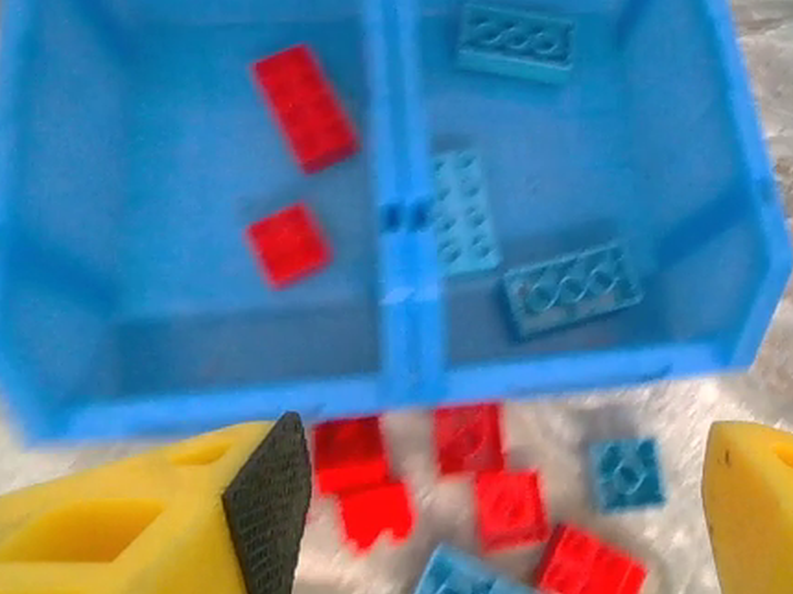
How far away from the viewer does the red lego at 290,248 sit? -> 35.3 centimetres.
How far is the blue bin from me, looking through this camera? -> 34.9 centimetres.
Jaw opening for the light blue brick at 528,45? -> 3.9 centimetres.
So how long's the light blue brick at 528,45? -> 6.4 centimetres.
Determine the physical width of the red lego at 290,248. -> 3.2 centimetres.
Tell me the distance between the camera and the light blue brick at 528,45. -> 41.2 centimetres.
